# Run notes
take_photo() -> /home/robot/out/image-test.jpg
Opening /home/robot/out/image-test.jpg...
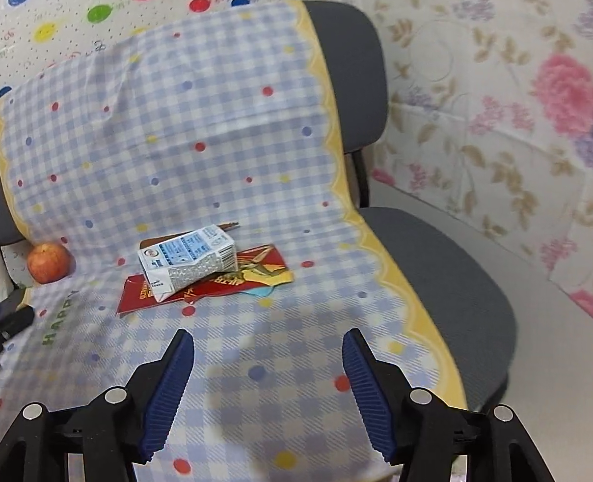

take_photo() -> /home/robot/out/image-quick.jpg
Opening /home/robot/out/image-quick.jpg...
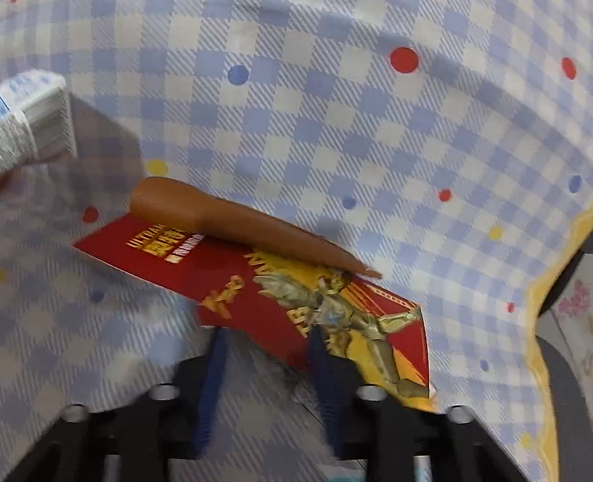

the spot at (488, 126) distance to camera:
5.7 in.
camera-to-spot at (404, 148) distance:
6.5 in.
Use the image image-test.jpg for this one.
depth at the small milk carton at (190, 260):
12.4 in.
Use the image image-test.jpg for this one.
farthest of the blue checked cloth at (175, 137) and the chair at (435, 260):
The blue checked cloth.
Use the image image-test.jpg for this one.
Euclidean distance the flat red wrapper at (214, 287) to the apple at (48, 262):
12.7 in.
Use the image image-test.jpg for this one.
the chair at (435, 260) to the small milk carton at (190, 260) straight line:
11.0 in.
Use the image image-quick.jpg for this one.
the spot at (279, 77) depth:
5.7 in.
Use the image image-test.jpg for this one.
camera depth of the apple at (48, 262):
14.7 in.
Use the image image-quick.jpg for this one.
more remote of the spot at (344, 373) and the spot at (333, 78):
The spot at (333, 78).
